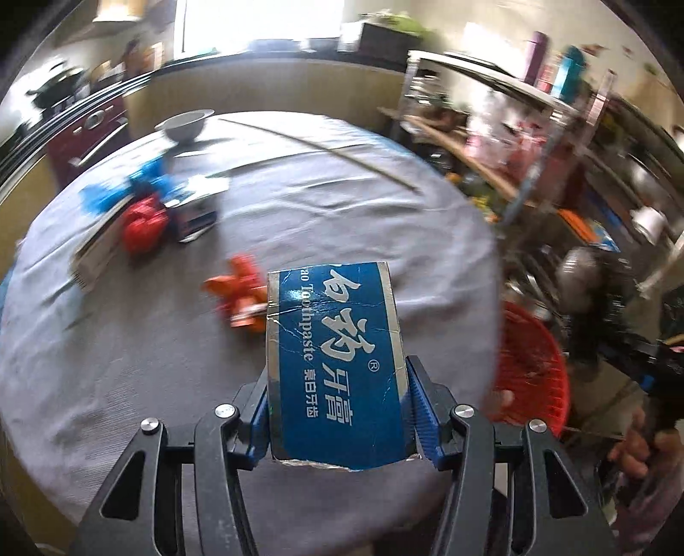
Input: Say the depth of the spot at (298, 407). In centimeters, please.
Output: The camera depth at the spot at (298, 407) is 8.7 centimeters.
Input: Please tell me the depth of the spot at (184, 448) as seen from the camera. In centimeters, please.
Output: In this image, the depth of the spot at (184, 448) is roughly 6.1 centimeters.
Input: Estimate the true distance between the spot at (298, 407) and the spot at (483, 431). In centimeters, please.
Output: The Euclidean distance from the spot at (298, 407) to the spot at (483, 431) measures 6.3 centimeters.
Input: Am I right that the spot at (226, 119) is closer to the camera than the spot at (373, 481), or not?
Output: no
